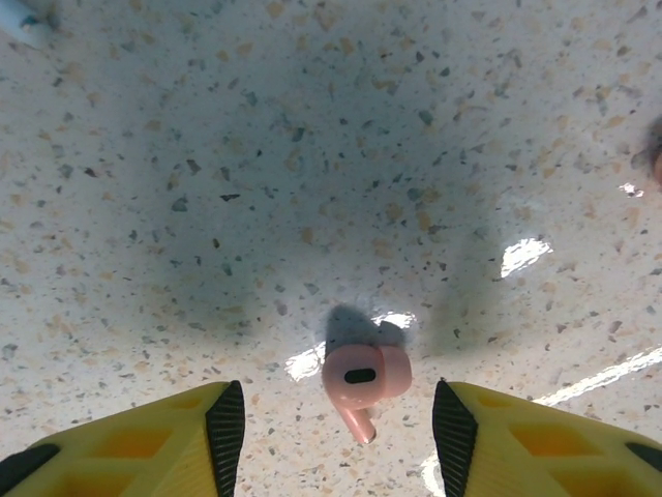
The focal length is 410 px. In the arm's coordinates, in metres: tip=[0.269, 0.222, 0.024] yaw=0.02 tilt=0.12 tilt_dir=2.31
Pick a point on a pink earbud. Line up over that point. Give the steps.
Pink earbud: at (364, 377)
Going straight down, the gripper lands at: (338, 402)
Error right in the image ≈ 0.006 m
Error up in the image ≈ 0.005 m
Image right, in the arm's axes = (cos(yaw), sin(yaw)) = (cos(0.02), sin(0.02)) = (1.000, 0.020)
Image up, in the arm's axes = (-sin(yaw), cos(yaw)) = (-0.020, 1.000)
Move = error right × image right + error up × image up = 0.006 × (1.000, 0.020) + 0.005 × (-0.020, 1.000) = (0.006, 0.005) m
Goal = tip + move = (0.269, 0.222) + (0.006, 0.005) = (0.275, 0.227) m
Distance to move = √(0.006² + 0.005²) = 0.008 m
Lined up already (within 0.02 m)? 0.008 < 0.02, so yes
